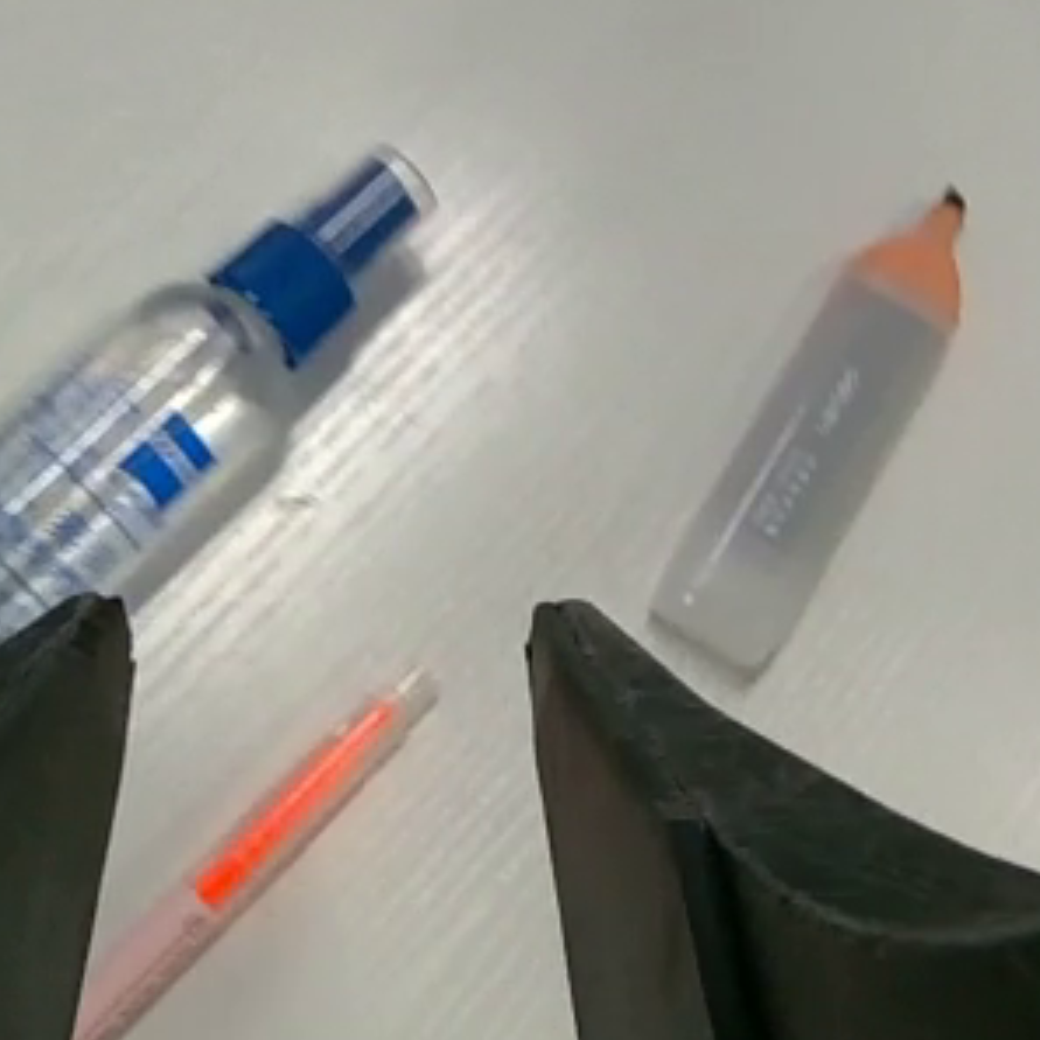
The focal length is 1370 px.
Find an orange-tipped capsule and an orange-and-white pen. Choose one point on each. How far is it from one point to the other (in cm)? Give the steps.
Orange-tipped capsule: pixel (772, 523), depth ≈ 24.5 cm
Orange-and-white pen: pixel (190, 919), depth ≈ 22.5 cm
Offset across the image ≈ 12.0 cm
Depth offset = 24.5 - 22.5 = 2.0 cm
Total distance = sqrt(offset across the image^2 + depth offset^2) = sqrt(12.0^2 + 2.0^2) = 12.2 cm
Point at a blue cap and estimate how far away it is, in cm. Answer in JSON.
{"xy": [299, 271], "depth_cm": 23.8}
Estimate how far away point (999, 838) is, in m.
0.24
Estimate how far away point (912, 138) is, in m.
0.28
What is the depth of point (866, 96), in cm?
27.8
